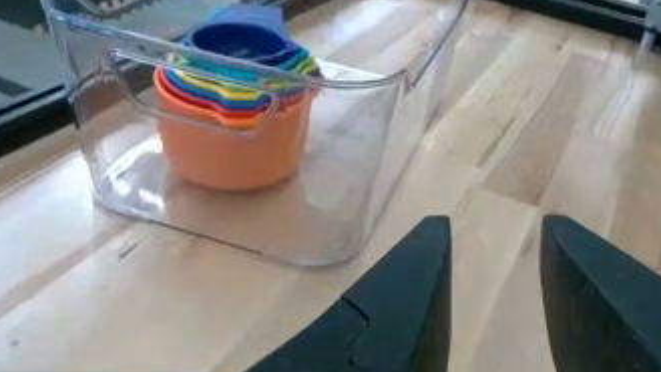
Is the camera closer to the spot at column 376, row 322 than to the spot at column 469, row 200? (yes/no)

yes

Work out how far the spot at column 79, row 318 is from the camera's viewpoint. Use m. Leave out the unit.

0.299

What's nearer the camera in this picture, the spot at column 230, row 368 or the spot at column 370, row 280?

spot at column 370, row 280

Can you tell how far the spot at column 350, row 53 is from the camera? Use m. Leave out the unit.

0.552

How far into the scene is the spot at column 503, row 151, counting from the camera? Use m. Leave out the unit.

0.437

